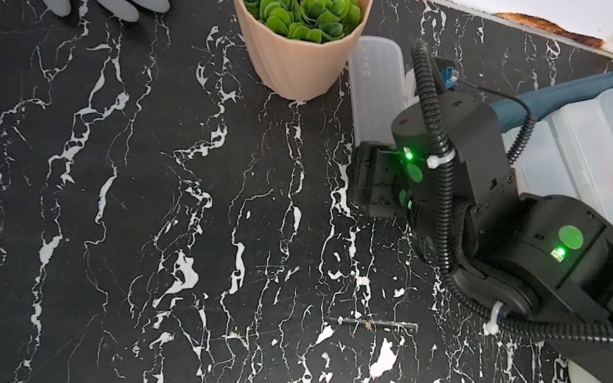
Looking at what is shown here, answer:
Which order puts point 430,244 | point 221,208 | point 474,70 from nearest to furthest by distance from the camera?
1. point 430,244
2. point 221,208
3. point 474,70

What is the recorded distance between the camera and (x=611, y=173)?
1.351 feet

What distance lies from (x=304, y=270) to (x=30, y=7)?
15.66 inches

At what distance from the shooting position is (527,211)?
0.22 m

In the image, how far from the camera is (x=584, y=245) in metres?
0.19

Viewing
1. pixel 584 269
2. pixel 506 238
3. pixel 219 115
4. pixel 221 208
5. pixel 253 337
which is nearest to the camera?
pixel 584 269

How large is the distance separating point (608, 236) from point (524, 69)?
404 millimetres

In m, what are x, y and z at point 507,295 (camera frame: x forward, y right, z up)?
(0.187, 0.119, -0.058)

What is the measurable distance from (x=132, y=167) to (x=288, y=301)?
21.3 cm

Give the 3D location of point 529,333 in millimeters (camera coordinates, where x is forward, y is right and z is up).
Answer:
(178, 130, -78)

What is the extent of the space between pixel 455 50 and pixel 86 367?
1.858ft

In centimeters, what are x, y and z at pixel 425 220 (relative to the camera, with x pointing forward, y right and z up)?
(23.9, 8.6, -2.0)

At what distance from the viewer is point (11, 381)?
35.0 cm

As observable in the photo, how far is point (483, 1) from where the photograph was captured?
538 mm

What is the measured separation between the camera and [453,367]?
37.6 cm

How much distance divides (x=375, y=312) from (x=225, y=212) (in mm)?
199

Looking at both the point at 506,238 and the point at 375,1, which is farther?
the point at 375,1

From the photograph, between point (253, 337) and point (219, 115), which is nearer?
point (253, 337)

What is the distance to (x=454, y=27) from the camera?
510mm

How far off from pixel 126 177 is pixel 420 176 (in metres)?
0.32

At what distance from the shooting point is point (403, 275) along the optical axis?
0.40 m

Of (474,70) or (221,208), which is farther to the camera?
(474,70)

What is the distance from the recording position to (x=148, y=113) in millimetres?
432
